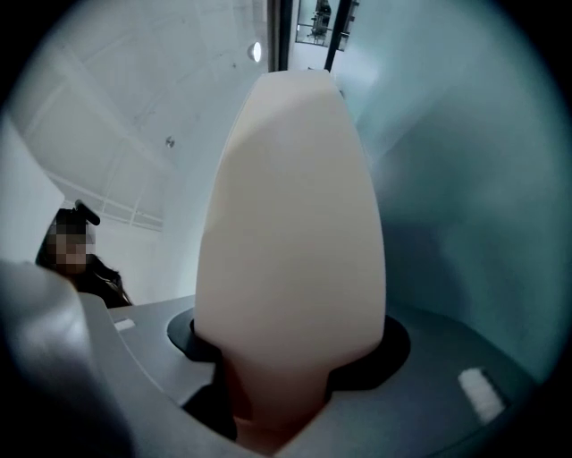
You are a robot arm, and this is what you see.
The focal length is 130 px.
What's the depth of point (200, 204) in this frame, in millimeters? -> 2334 mm
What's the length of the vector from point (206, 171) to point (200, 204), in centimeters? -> 66.5 cm
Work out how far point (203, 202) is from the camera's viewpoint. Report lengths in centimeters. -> 235.7 cm
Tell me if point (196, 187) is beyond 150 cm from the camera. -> yes
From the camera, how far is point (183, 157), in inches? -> 82.2 in
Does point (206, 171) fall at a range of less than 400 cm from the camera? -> yes
